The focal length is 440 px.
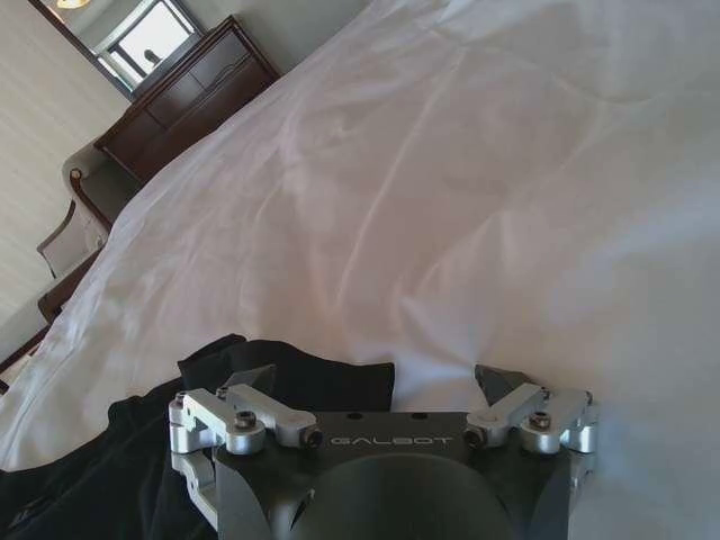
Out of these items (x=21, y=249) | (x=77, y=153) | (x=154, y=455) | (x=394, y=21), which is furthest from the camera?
(x=21, y=249)

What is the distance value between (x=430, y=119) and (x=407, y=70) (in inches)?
6.35

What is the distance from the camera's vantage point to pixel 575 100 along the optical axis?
29.8cm

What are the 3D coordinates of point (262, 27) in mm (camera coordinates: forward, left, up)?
(2927, 617, 1648)

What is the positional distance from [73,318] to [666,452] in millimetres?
942

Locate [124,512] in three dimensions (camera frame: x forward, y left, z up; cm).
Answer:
(28.0, 14.8, -15.4)

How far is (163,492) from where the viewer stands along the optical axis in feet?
0.79

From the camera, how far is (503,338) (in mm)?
210

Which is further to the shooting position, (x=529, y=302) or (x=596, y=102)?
(x=596, y=102)

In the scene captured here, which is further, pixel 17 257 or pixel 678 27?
pixel 17 257

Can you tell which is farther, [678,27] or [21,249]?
[21,249]

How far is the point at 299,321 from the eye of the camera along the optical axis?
1.077ft

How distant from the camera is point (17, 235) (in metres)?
3.38

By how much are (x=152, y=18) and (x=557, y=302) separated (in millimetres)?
3359

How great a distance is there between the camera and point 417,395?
22.8 centimetres

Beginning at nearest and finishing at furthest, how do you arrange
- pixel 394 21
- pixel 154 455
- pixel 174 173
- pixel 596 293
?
pixel 596 293, pixel 154 455, pixel 394 21, pixel 174 173

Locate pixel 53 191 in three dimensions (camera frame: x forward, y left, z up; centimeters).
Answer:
(325.7, 224.9, 60.9)

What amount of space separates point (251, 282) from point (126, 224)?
0.92 metres

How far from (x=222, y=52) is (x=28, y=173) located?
5.913 ft

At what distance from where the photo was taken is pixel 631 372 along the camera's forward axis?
6.55 inches

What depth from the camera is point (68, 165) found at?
251.7 centimetres

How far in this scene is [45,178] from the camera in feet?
10.50

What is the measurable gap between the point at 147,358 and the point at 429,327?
31.8cm
